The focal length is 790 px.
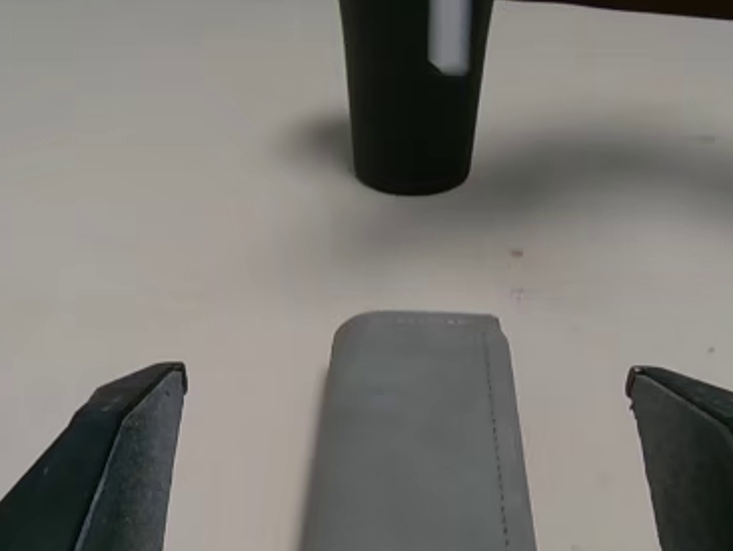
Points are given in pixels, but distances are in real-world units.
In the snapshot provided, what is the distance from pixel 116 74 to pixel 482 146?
27.6 centimetres

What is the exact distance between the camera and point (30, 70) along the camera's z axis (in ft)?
1.870

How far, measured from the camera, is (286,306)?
12.19 inches

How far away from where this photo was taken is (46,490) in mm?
82

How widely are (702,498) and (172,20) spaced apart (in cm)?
66.1

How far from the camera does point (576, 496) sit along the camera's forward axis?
22.7 cm

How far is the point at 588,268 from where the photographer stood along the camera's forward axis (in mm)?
331

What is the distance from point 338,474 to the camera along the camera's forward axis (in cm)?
20.2

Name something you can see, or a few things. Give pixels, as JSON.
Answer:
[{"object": "grey glasses case", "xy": [418, 512]}]

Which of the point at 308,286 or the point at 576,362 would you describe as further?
the point at 308,286

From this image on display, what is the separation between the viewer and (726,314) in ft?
0.992

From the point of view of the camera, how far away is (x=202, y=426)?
0.830 feet

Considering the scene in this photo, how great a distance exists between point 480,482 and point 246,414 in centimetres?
9.0

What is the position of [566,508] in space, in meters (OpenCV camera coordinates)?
(0.057, 0.067, 0.224)

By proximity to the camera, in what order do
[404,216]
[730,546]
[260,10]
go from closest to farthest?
[730,546] → [404,216] → [260,10]

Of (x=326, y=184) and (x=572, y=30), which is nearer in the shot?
(x=326, y=184)

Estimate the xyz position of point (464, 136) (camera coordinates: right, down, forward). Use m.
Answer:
(0.047, -0.067, 0.383)

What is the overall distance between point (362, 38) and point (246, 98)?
0.176 metres
